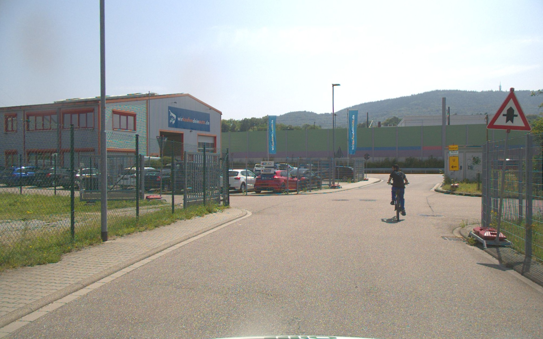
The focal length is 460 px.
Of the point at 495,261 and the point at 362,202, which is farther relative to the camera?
the point at 362,202

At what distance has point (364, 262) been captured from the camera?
24.2 ft

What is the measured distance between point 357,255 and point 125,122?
36.9 metres

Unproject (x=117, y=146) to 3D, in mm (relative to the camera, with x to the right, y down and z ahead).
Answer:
(-13930, -1700, 40167)

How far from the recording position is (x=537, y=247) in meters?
7.85

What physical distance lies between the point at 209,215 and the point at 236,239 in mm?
4173

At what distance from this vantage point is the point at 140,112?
141ft

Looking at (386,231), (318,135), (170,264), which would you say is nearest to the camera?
(170,264)

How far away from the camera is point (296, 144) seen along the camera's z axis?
3094 inches

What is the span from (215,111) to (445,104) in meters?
35.6

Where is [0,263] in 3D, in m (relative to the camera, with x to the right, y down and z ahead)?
(-3.90, 1.31, 6.46)

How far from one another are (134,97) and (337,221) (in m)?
43.2

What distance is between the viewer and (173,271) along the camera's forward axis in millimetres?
6600

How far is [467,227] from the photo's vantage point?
11768 mm

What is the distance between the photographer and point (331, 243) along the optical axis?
9185 mm

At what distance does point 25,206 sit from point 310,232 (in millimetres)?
14396

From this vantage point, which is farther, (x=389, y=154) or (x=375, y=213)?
(x=389, y=154)

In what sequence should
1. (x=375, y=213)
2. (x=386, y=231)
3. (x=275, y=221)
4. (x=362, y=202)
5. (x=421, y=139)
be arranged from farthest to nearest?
(x=421, y=139), (x=362, y=202), (x=375, y=213), (x=275, y=221), (x=386, y=231)

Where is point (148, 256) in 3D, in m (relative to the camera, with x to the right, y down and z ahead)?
(-2.09, 1.40, 7.48)

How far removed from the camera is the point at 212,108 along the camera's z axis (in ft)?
180

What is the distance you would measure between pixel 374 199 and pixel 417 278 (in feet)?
47.9

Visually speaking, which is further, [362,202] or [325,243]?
[362,202]

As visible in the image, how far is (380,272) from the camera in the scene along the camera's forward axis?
22.3 ft
